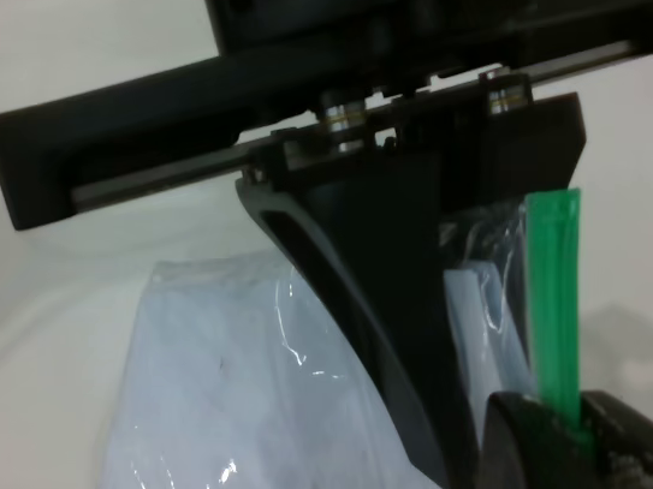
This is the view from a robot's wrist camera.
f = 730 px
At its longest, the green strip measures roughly 0.034 m.
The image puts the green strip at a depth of 0.114 m.
